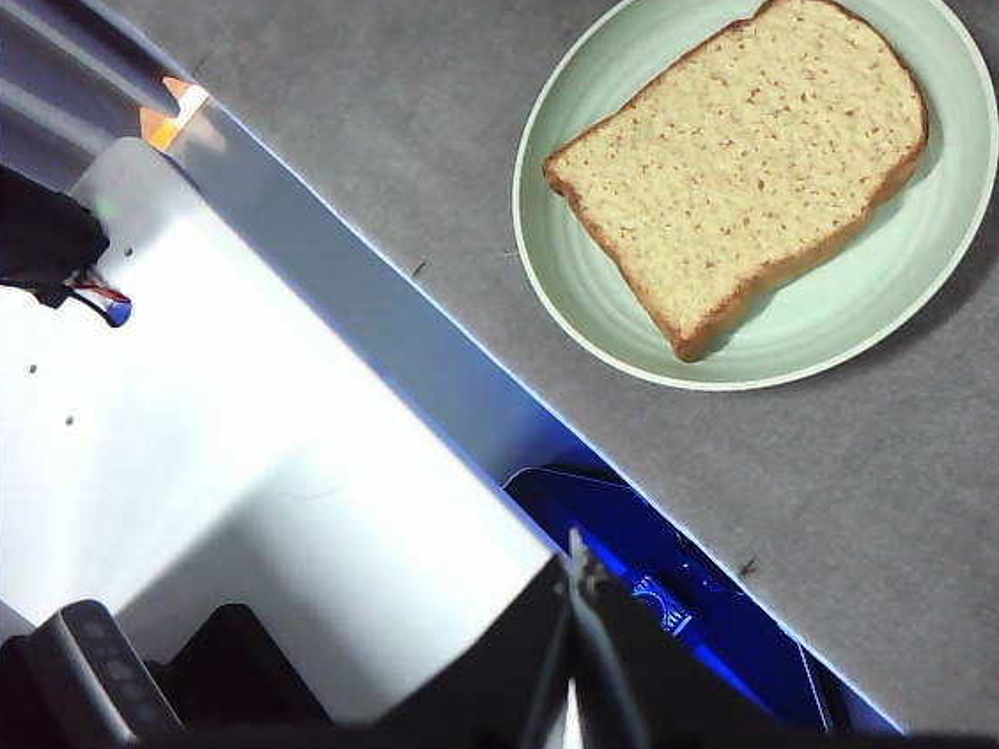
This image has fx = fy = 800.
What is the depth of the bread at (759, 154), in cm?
31.7
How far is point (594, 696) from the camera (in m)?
0.104
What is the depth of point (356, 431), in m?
0.394
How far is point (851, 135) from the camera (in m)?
0.324
